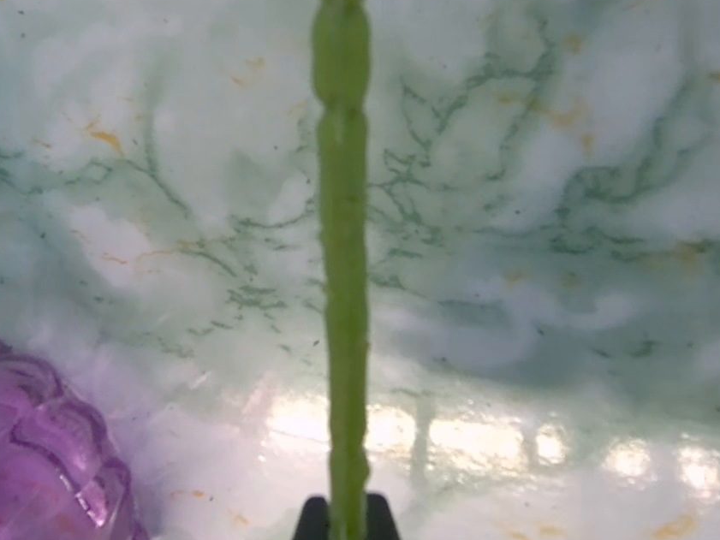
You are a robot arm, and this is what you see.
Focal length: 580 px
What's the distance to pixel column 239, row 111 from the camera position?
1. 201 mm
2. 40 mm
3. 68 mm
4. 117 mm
4.
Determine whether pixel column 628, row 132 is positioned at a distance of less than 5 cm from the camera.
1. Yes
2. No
2.
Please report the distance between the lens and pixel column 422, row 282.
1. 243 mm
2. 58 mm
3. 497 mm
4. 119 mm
4.
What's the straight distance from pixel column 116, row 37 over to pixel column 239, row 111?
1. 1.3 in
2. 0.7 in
1.
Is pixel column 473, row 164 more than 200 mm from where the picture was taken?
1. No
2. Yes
1.
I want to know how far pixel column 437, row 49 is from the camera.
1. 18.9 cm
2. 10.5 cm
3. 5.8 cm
2.
